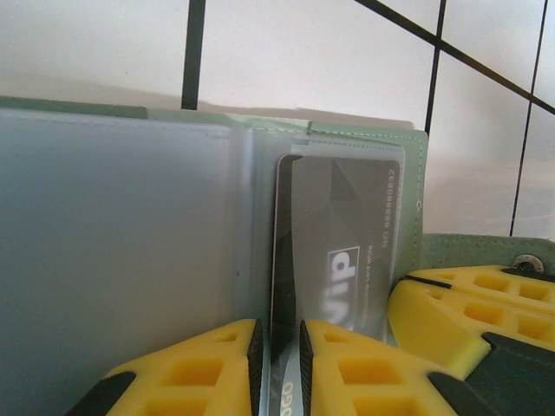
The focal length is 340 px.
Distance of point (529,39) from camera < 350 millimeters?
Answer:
yes
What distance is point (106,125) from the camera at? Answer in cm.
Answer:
Around 6.7 centimeters.
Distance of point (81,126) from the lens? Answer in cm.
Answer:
Around 6.4 centimeters.
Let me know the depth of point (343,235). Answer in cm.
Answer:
Estimated at 10.4 centimeters.
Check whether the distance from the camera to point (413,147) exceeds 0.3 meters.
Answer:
no
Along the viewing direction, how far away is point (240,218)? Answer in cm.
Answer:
Estimated at 8.5 centimeters.
